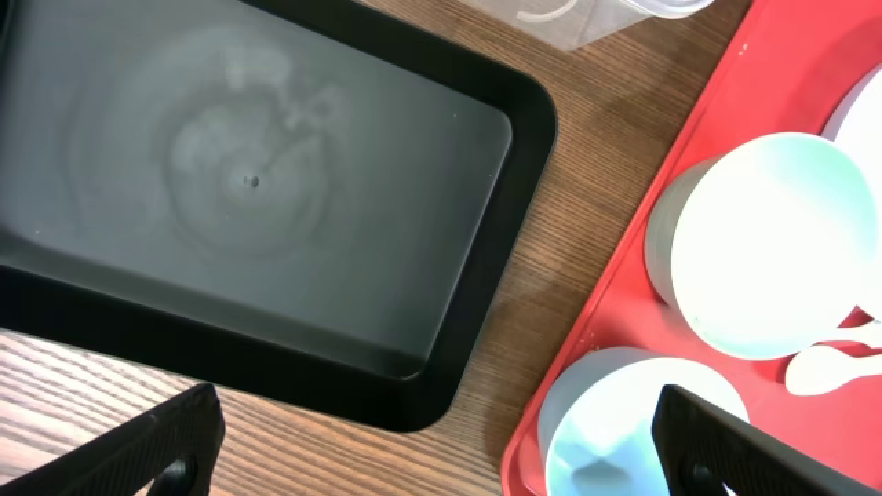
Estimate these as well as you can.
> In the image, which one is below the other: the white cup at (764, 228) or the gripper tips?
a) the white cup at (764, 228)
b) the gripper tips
b)
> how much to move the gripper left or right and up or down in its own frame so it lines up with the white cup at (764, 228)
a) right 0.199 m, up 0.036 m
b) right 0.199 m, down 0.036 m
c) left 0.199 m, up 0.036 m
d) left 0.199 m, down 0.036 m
b)
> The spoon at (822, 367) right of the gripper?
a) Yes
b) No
a)
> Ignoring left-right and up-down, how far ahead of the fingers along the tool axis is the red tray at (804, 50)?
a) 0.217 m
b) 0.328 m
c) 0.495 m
a)
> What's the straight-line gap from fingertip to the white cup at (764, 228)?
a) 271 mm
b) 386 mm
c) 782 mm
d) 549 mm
a)
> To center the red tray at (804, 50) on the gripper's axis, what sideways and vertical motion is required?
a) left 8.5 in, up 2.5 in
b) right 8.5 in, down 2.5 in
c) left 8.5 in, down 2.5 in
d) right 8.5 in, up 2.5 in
d)
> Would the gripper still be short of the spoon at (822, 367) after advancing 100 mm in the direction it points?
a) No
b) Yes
b)
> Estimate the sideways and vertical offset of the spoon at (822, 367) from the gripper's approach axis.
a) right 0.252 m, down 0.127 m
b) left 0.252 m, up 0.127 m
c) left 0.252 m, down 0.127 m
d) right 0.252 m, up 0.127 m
a)
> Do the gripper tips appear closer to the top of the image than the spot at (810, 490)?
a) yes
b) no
a)
